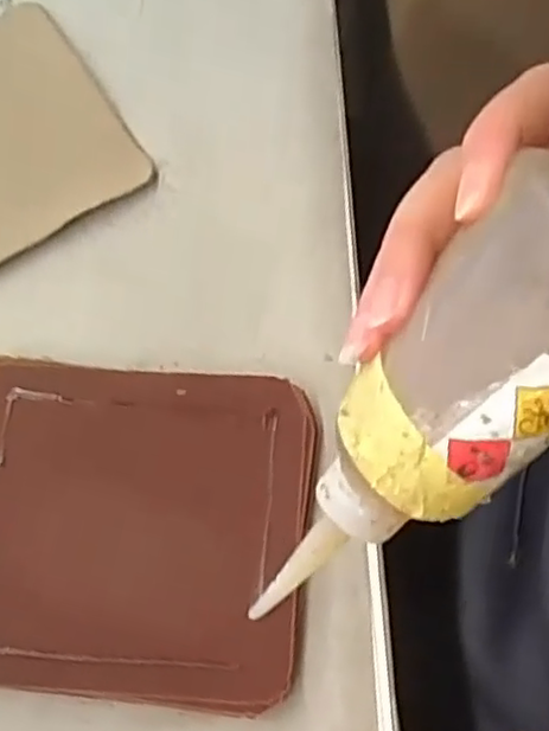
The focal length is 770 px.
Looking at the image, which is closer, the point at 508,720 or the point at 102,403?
the point at 102,403

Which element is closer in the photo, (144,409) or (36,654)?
(36,654)

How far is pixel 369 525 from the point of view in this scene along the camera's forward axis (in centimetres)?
24.0

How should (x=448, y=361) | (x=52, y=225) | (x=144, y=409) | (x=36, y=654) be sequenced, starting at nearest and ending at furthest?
(x=448, y=361), (x=36, y=654), (x=144, y=409), (x=52, y=225)

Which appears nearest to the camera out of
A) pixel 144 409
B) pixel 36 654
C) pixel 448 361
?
pixel 448 361

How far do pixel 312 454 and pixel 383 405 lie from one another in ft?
0.30

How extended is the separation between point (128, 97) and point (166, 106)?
19 mm

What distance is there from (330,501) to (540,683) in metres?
0.18

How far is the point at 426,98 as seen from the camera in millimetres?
528

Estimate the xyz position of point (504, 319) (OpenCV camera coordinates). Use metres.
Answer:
(0.057, -0.011, 0.197)

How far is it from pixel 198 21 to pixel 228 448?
0.23 meters

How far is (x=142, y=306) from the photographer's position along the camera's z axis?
1.110 ft

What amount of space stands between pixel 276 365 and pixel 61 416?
0.09 m

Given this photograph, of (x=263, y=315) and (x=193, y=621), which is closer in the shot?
(x=193, y=621)

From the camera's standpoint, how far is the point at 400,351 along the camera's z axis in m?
0.22

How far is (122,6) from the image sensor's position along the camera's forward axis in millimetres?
413

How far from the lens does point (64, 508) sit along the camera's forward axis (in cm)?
29.6

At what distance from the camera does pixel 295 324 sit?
34.0 cm

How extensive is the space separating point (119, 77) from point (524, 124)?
23.7 cm

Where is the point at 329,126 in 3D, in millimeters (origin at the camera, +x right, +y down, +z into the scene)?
(25, -109, 378)

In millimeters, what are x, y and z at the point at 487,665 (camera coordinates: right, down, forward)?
(105, 147, 367)

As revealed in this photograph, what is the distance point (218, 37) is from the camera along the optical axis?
41.0 centimetres

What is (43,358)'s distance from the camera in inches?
12.87
